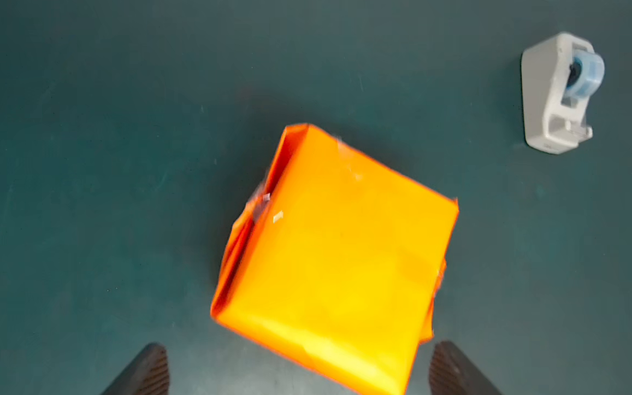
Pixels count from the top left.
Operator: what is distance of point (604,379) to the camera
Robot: 410mm.
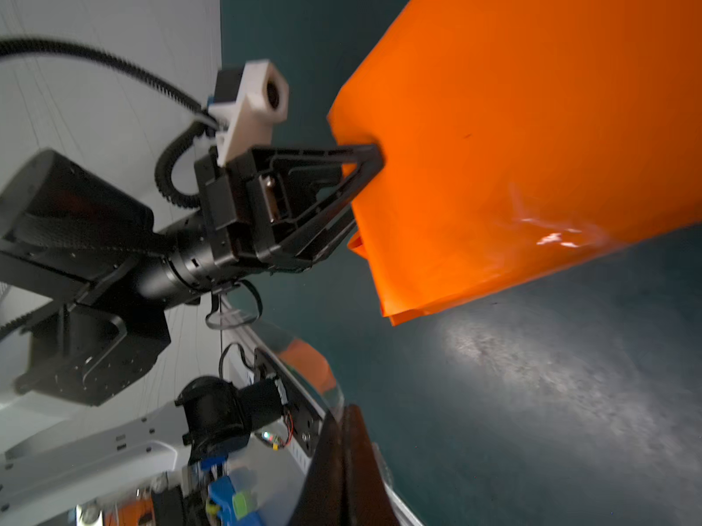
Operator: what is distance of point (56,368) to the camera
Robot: 180mm.
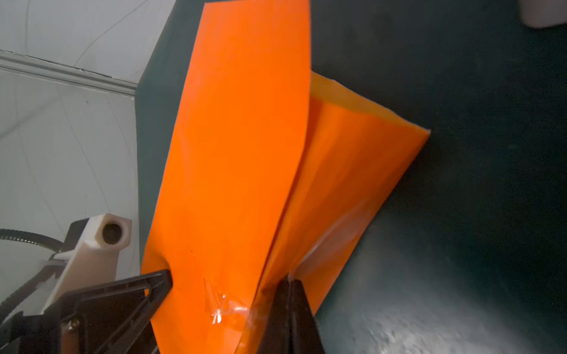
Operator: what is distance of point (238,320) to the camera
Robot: 111mm.
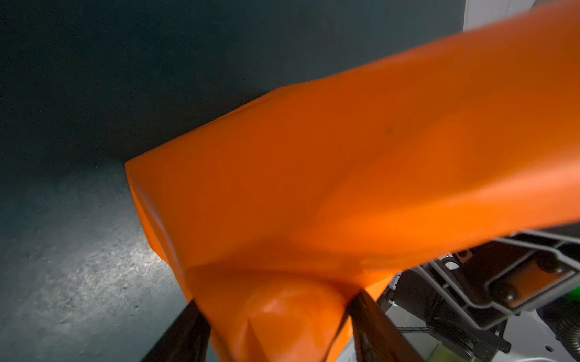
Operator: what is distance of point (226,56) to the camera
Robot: 172mm.
